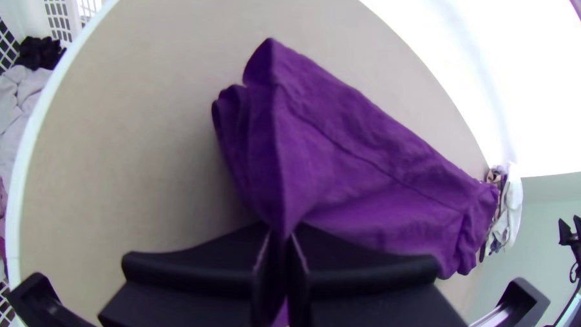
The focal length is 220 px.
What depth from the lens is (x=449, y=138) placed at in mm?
352

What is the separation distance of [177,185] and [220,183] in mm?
30

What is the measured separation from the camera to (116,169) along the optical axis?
111 mm

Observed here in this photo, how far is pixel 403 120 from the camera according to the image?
0.865 ft

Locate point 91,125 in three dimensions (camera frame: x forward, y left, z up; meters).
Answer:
(0.103, 0.133, 0.026)

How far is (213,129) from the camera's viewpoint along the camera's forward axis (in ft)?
0.48

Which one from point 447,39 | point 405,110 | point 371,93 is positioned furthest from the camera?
point 447,39

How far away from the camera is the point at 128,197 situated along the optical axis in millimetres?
114

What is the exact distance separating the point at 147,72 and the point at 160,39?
32 mm

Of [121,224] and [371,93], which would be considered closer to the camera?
[121,224]

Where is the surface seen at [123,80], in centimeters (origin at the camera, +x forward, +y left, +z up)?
(11.6, 11.7, 5.9)

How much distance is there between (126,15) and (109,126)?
0.10m

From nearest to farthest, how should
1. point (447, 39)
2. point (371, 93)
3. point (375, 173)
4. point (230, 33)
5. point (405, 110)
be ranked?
1. point (230, 33)
2. point (375, 173)
3. point (371, 93)
4. point (405, 110)
5. point (447, 39)

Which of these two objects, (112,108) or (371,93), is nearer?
(112,108)

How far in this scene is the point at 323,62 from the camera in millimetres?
203

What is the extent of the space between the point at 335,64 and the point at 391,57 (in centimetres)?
12.8

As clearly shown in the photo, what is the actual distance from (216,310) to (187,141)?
12.5 cm

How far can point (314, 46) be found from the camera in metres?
0.20

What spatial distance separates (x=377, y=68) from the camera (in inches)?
9.78

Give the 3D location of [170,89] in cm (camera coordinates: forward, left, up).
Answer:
(13.3, 8.4, 5.2)

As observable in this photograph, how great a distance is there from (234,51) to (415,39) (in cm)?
41.0

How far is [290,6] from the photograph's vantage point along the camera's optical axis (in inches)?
7.61

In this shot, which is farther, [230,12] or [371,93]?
[371,93]
